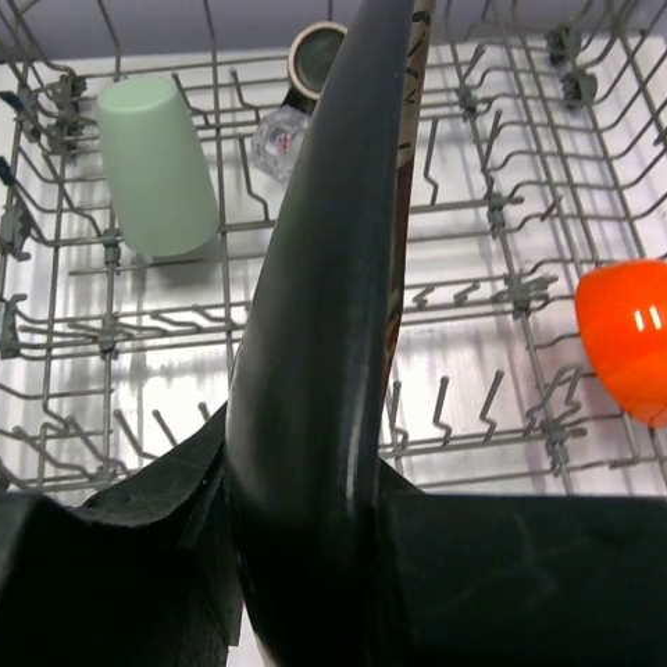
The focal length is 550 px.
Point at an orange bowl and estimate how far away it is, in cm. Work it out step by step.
Position in the image: (657, 323)
Opposite edges: (655, 260), (655, 425)
Span in pixels = 425 - 260 = 165 px
Real span ≈ 10.2 cm
Depth = focal length × real span / span in pixels = 550 × 10.2 / 165 = 34.0 cm
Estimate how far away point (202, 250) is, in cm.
44.7
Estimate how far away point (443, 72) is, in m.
0.499
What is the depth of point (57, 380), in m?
0.424
